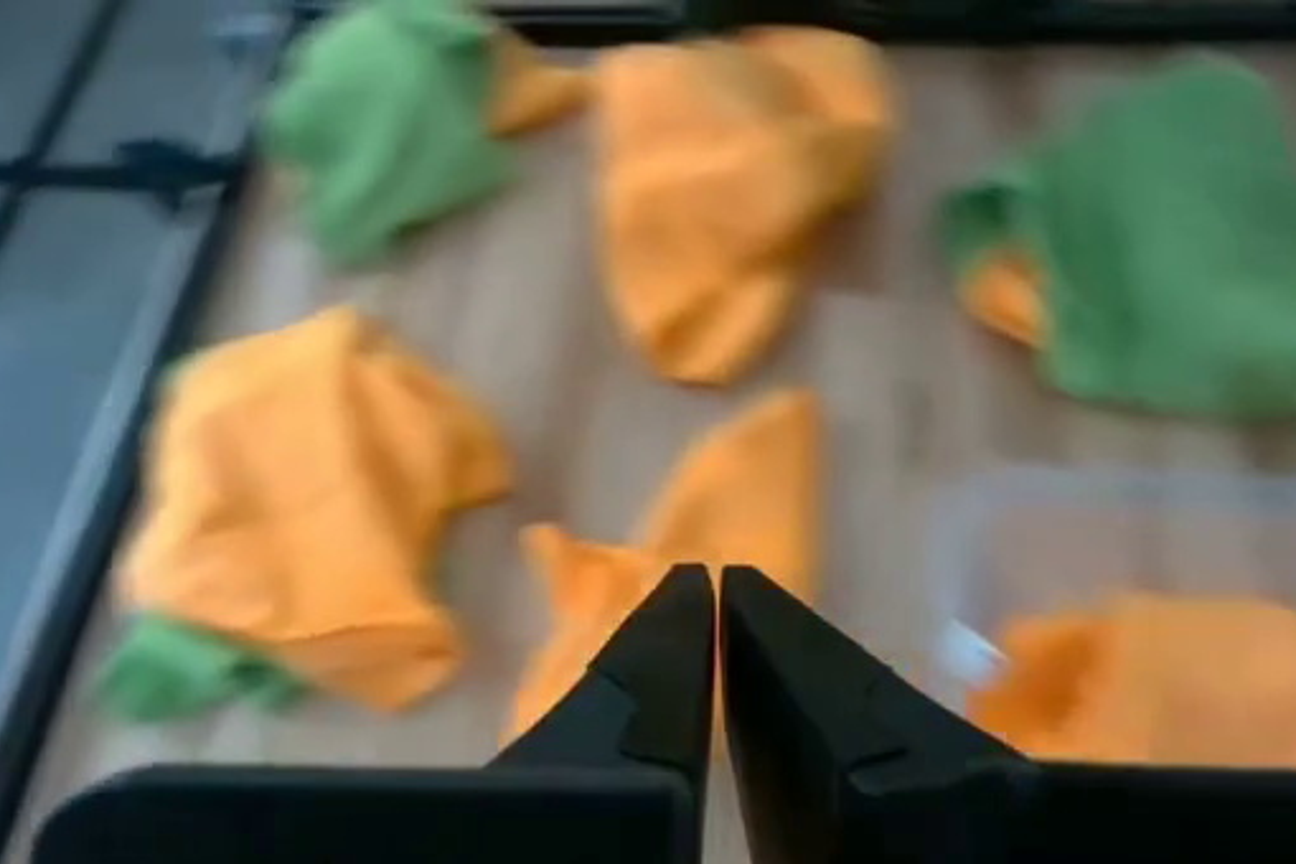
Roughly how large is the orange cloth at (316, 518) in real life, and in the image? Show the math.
Actual size ~ 19.7 cm
Edge pixels: (268, 655), (382, 331)
Apparent size = sqrt((382 - 268)**2 + (655 - 331)**2) = 343 px
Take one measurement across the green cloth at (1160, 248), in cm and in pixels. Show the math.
Actual size ~ 18.1 cm
Edge pixels: (1074, 123), (1275, 414)
Apparent size = sqrt((1275 - 1074)**2 + (414 - 123)**2) = 354 px
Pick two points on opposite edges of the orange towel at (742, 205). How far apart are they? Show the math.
Actual size ~ 15.2 cm
Edge pixels: (600, 211), (849, 201)
Apparent size = sqrt((849 - 600)**2 + (211 - 201)**2) = 249 px
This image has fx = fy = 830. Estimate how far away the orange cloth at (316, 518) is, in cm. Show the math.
Distance = focal length * actual size / apparent size = 830 * 19.7 / 343 = 47.7 cm
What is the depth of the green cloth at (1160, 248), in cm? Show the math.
Distance = focal length * actual size / apparent size = 830 * 18.1 / 354 = 42.4 cm
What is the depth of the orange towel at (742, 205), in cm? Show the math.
Distance = focal length * actual size / apparent size = 830 * 15.2 / 249 = 50.7 cm
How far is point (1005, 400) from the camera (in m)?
0.46
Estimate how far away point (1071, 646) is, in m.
0.35
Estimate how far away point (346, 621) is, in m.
0.41
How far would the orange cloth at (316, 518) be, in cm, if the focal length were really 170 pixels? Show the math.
Distance = focal length * actual size / apparent size = 170 * 19.7 / 343 = 9.8 cm
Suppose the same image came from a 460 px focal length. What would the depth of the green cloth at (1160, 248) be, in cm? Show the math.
Distance = focal length * actual size / apparent size = 460 * 18.1 / 354 = 23.5 cm
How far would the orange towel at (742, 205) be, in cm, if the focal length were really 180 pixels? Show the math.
Distance = focal length * actual size / apparent size = 180 * 15.2 / 249 = 11.0 cm
